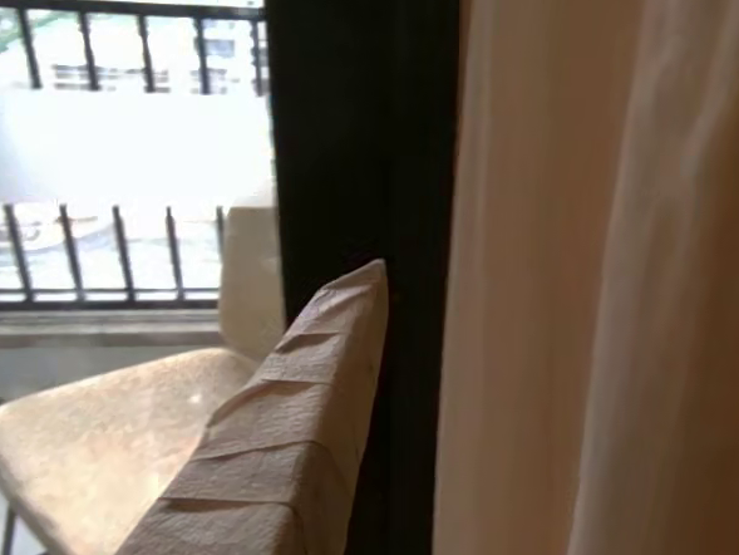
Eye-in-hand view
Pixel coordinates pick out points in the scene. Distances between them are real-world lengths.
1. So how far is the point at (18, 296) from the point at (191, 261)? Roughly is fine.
0.4 m.
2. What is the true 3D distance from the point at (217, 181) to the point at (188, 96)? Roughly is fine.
0.2 m.
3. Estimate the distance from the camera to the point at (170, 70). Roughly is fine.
2.0 m.
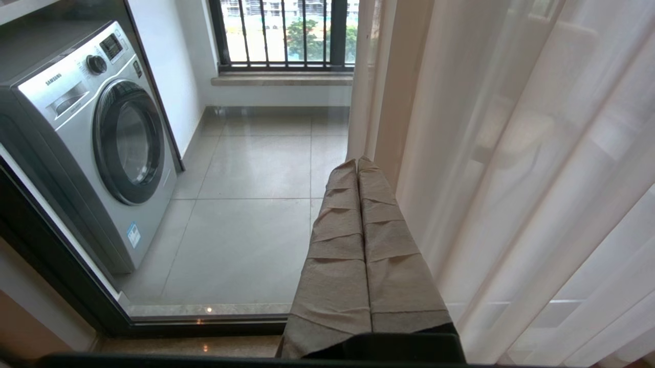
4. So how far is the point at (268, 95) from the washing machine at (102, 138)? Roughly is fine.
1.1 m.
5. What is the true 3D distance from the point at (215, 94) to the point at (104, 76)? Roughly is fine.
1.0 m.
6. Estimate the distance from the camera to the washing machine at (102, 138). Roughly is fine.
1.0 m.
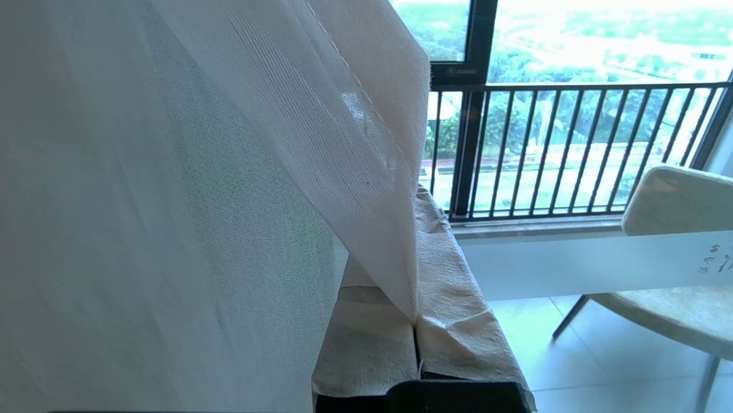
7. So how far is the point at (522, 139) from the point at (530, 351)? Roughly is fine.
1.0 m.
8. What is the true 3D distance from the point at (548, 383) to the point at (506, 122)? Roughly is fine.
1.2 m.
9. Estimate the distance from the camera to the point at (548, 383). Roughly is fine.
1.6 m.
